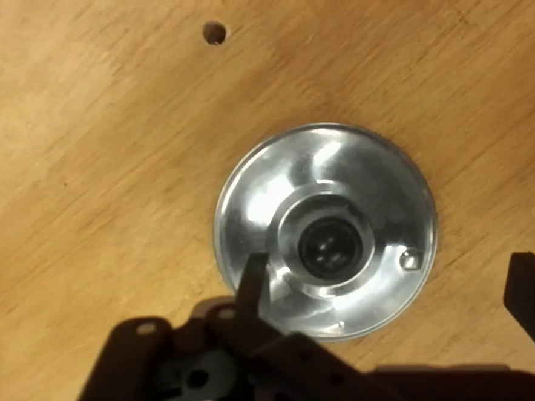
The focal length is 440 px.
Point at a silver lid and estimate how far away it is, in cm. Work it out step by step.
Pixel: (325, 231)
Opposite edges: (245, 156), (409, 303)
Size in pixels = √((409 - 245)² + (303 - 156)²) = 220 px
Real size ≈ 9.4 cm
Distance from the camera = focal length × real size / size in pixels = 440 × 9.4 / 220 = 18.8 cm
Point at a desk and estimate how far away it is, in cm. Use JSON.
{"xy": [468, 181], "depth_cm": 19.3}
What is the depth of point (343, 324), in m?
0.195
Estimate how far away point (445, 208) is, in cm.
19.6
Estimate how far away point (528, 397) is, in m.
0.088
